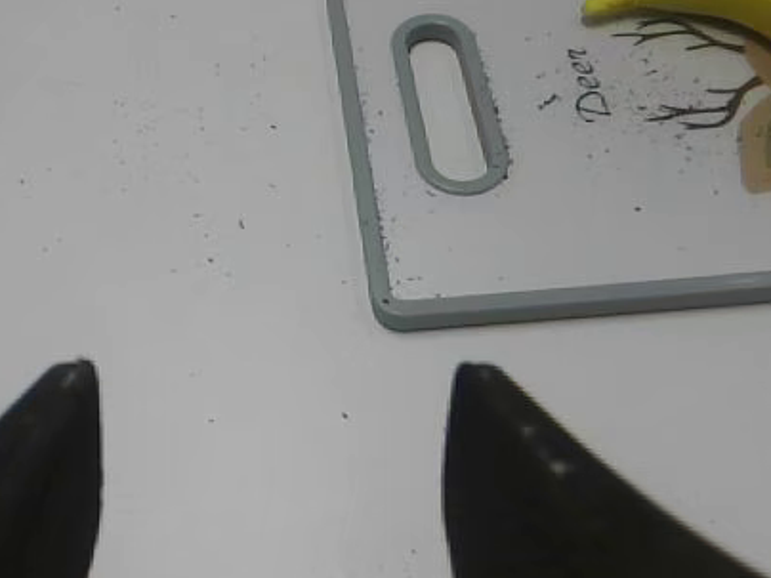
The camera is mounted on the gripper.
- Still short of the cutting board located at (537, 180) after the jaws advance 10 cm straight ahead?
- Yes
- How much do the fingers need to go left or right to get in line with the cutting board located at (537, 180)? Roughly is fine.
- Right 5 in
